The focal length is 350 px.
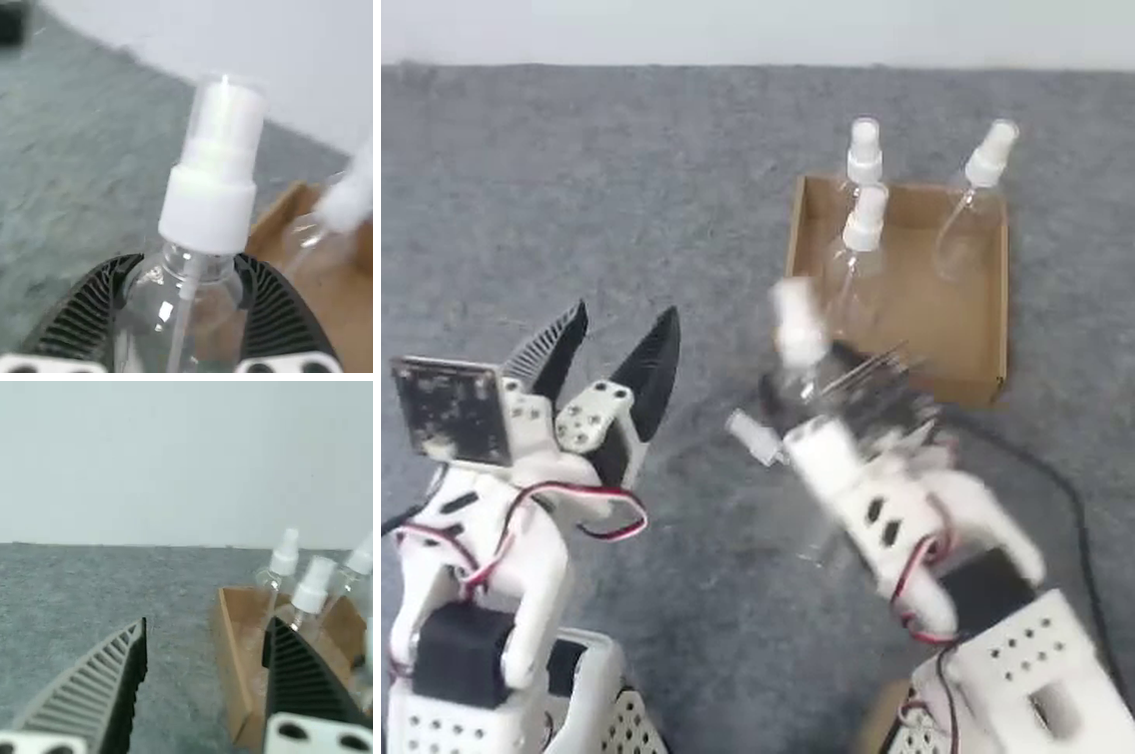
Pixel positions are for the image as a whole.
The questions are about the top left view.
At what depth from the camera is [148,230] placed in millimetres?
307

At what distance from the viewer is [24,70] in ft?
1.587

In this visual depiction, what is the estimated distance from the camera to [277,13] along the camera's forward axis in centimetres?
40.4

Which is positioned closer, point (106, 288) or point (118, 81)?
point (106, 288)

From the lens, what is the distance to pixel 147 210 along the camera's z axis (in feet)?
1.061

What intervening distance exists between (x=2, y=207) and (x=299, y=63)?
354mm

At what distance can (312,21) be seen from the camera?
15.23 inches

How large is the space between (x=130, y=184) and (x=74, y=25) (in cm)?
39.5

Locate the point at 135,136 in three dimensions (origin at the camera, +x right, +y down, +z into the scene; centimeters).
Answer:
(-5.9, -5.8, 40.6)

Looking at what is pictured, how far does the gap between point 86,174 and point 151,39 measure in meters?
0.275

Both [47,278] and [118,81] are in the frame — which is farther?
[118,81]

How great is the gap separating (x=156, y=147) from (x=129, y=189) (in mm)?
75

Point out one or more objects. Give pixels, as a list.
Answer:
- spray-topped bottle (207, 225)

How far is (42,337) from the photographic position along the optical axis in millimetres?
77

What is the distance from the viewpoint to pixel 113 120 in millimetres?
424

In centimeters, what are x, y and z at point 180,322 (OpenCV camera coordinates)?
(-0.2, 3.6, 9.4)

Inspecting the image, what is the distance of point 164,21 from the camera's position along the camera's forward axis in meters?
0.496

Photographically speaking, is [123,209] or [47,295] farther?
[123,209]
